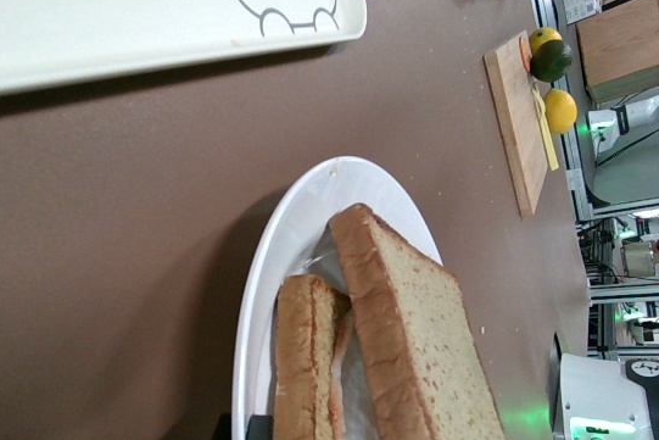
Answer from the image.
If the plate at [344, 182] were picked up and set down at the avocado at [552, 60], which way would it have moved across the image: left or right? right
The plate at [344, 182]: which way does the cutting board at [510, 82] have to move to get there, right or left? left
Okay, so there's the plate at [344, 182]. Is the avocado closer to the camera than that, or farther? farther
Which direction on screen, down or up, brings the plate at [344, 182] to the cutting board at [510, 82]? up
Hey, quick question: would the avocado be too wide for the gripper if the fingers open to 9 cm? nope
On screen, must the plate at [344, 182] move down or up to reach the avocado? up
